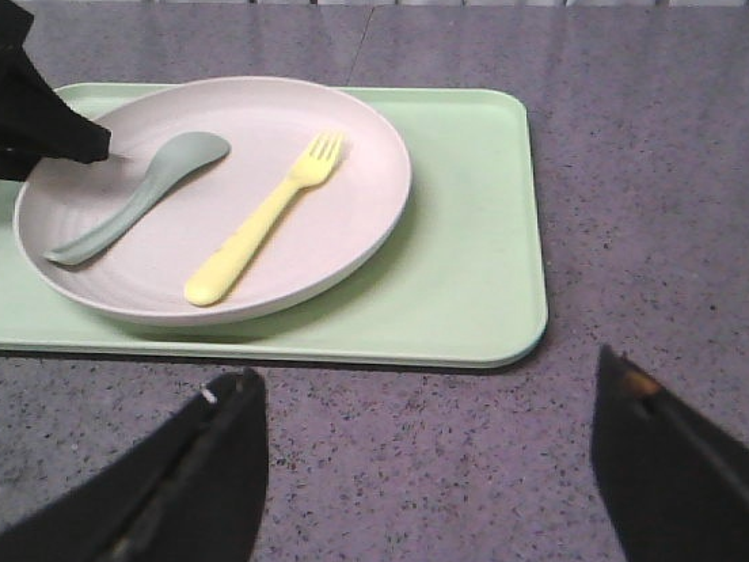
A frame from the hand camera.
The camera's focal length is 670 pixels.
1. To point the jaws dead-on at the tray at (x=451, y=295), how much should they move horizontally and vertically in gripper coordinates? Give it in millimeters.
16 millimeters right / 87 millimeters down.
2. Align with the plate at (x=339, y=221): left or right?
Left.
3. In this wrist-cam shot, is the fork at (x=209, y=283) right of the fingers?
No.
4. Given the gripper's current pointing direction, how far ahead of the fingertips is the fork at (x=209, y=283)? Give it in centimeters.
23.4 centimeters.
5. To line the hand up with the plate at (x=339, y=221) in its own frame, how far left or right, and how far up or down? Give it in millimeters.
50 millimeters left / 67 millimeters down.
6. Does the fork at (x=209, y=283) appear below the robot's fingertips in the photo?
No.
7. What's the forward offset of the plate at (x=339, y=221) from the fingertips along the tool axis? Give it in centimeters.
28.9 centimeters.
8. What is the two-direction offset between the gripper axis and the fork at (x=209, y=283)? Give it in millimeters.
115 millimeters left / 83 millimeters down.
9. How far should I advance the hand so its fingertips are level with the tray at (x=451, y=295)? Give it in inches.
9.0 inches.
